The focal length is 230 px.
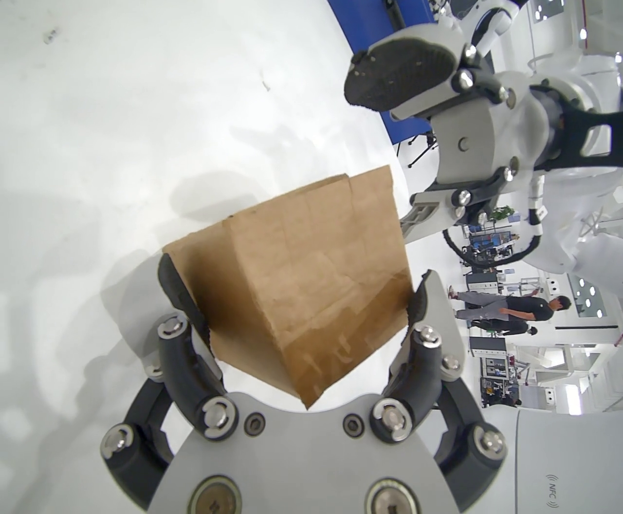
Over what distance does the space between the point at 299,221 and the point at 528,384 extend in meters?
7.645

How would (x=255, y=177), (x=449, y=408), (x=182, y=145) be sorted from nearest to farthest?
(x=449, y=408), (x=182, y=145), (x=255, y=177)

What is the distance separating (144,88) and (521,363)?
820.6 centimetres

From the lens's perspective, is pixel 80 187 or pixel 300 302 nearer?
pixel 300 302

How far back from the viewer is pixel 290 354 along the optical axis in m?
0.085

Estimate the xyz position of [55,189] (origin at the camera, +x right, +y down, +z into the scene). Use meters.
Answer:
(-0.114, -0.034, 0.099)

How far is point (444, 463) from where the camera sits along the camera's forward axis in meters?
0.061

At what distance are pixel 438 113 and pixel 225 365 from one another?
0.695 ft

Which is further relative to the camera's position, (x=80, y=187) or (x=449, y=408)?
(x=80, y=187)

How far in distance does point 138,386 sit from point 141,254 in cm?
6.9

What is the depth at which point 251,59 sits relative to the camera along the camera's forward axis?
208 millimetres

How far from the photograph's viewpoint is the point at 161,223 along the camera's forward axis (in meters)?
0.134

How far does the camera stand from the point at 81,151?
0.107 meters

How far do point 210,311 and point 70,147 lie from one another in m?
0.106

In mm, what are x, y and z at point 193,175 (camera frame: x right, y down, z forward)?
(-72, -57, 152)

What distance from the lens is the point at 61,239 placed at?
0.099 meters

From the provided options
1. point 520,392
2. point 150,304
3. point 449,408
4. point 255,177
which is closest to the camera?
point 449,408

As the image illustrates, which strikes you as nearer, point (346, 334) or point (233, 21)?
point (346, 334)

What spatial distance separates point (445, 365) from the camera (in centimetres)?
7.6

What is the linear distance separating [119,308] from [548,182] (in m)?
0.383

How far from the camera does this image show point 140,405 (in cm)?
7.2

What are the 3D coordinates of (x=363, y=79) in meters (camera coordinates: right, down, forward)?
(0.030, -0.090, 0.111)

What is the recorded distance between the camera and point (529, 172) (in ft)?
0.468
